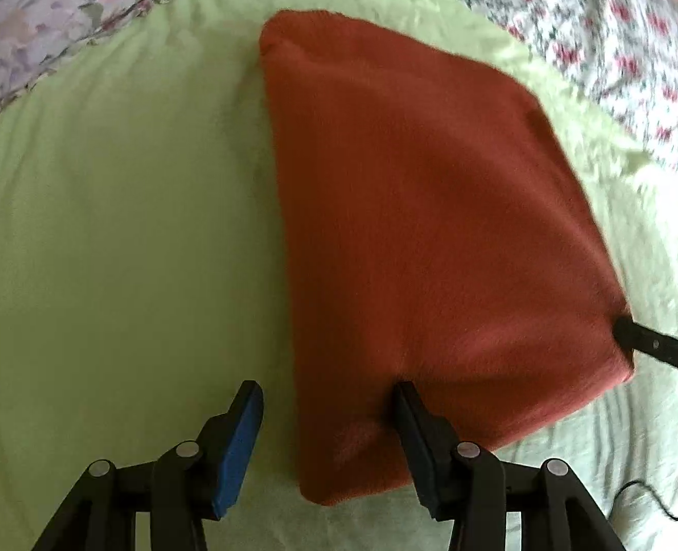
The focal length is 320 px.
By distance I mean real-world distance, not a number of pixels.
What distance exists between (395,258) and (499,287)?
0.055 m

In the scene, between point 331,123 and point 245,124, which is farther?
point 245,124

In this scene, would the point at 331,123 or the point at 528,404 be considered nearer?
the point at 528,404

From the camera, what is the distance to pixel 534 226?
0.496ft

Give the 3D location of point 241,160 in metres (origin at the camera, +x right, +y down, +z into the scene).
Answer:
(-0.055, -0.067, 0.167)

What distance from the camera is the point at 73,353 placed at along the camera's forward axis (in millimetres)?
106

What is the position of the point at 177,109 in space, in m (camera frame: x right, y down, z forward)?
(-0.107, -0.115, 0.172)

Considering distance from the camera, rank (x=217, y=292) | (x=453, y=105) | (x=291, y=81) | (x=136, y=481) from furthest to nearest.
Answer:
(x=453, y=105)
(x=291, y=81)
(x=217, y=292)
(x=136, y=481)

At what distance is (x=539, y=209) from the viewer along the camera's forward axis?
0.156 m

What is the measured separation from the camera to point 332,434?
0.353ft

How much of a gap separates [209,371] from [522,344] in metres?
0.144

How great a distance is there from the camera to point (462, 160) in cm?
15.4

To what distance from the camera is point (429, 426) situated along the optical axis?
0.276ft

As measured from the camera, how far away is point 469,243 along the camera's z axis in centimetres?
14.1

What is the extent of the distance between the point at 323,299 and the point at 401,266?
35mm

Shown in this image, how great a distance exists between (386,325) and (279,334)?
4.8 centimetres

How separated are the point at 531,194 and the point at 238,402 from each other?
0.607 ft

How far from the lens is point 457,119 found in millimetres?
172

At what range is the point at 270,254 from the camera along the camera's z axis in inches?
5.88

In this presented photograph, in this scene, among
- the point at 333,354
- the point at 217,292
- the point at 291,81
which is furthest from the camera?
the point at 291,81

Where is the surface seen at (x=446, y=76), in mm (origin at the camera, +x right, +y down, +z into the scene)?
(82, -154, 198)

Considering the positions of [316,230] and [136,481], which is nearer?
[136,481]

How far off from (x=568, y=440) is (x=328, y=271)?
19.8 centimetres
